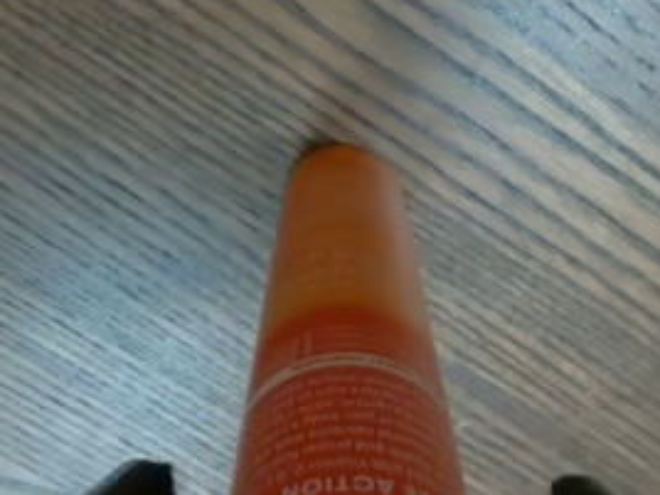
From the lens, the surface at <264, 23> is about 6.5 inches away.
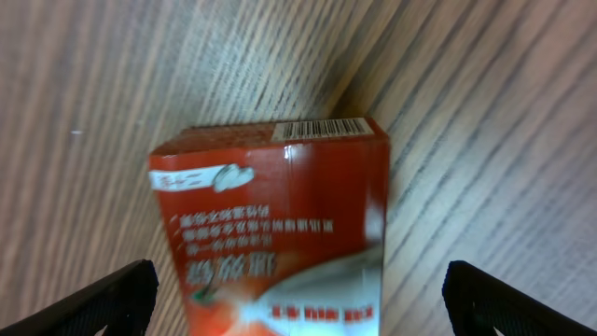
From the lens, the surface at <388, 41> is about 4.1 inches away.
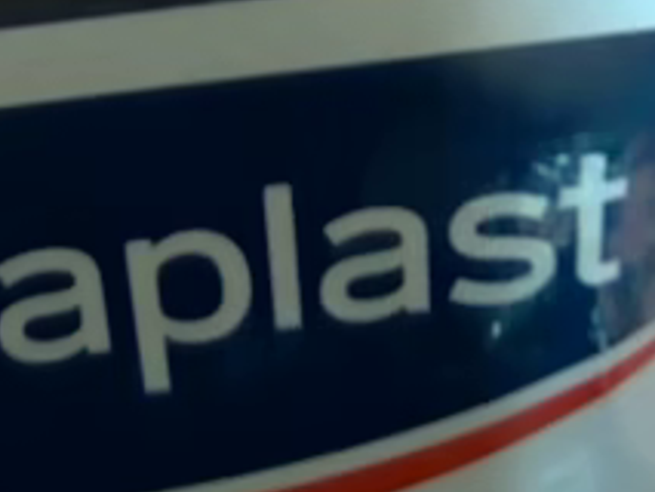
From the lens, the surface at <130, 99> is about 1.9 inches away.
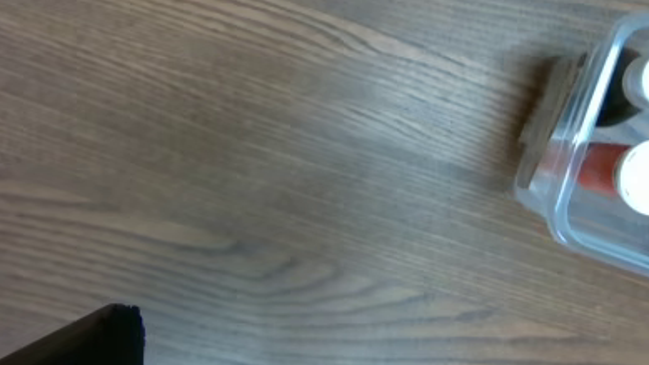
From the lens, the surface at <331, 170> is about 14.5 inches away.
